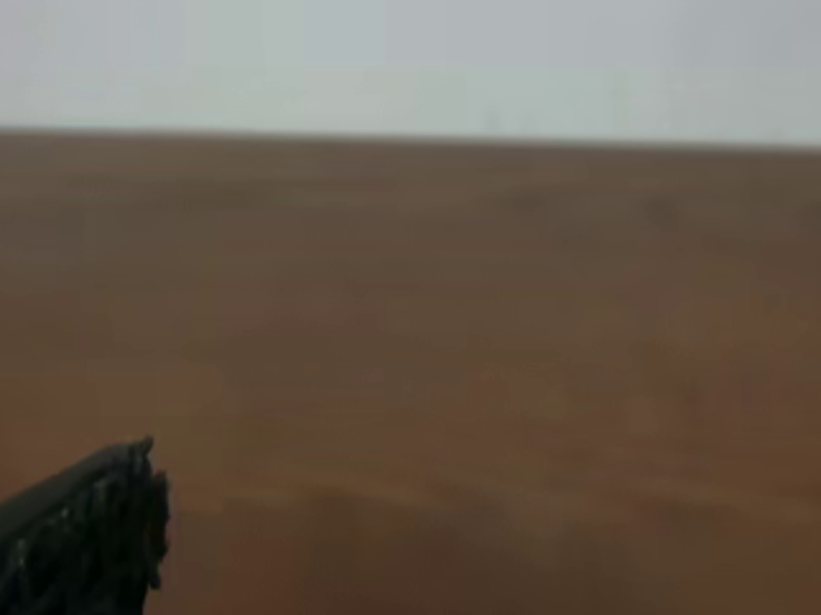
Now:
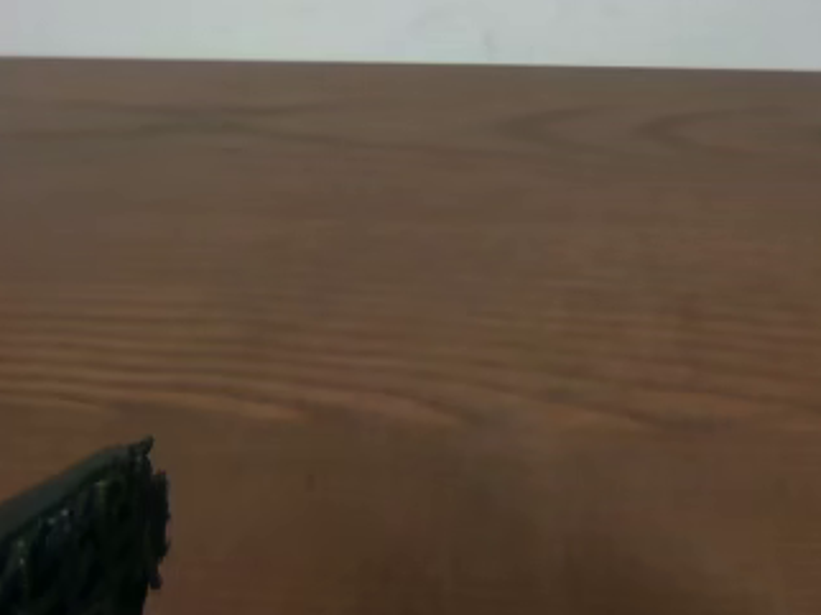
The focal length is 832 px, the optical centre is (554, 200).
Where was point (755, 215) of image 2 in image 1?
[752, 294]
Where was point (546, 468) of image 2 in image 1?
[547, 554]
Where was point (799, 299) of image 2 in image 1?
[796, 380]
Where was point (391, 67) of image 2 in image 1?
[395, 142]
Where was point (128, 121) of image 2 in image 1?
[137, 195]
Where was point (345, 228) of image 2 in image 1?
[349, 306]
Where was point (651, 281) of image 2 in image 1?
[650, 362]
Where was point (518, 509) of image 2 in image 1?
[519, 597]
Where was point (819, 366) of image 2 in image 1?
[817, 449]
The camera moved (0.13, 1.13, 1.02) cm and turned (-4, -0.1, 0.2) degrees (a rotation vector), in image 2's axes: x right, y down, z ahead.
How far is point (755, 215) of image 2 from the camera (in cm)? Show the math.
In image 1: (752, 294)
Lens distortion: small
With the camera's turn undone = (752, 294) rotated by (4, 0.1, -0.2) degrees = (753, 235)
Disparity in y = 235 - 215 = 20 px
Pixels from centre = 235 - 200 = 35 px
Depth = (focal length * move down - pixels from centre * move ahead) / disparity = (832 * 1.13 - 35 * 1.02) / 20 = (940.16 - 35.7) / 20 = 904.46 / 20 = 45.2 cm
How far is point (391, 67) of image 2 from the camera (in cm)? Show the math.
In image 1: (395, 142)
Lens distortion: small
With the camera's turn undone = (395, 142) rotated by (4, 0.1, -0.2) degrees = (395, 84)
Disparity in y = 84 - 67 = 17 px
Pixels from centre = 84 - 200 = -116 px
Depth = (focal length * move down - pixels from centre * move ahead) / disparity = (832 * 1.13 - (-116) * 1.02) / 17 = (940.16 - (-118.32)) / 17 = 1058.48 / 17 = 62.3 cm
